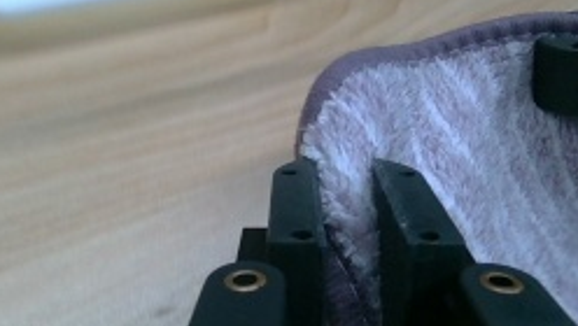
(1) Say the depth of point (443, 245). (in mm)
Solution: It's roughly 72 mm from the lens.
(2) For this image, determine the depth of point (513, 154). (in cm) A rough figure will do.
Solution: The depth is 15 cm.
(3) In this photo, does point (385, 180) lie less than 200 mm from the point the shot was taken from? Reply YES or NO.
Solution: YES
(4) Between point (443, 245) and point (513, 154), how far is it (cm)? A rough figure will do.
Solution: Looks like 9 cm.
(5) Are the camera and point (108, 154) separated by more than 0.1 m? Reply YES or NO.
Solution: YES
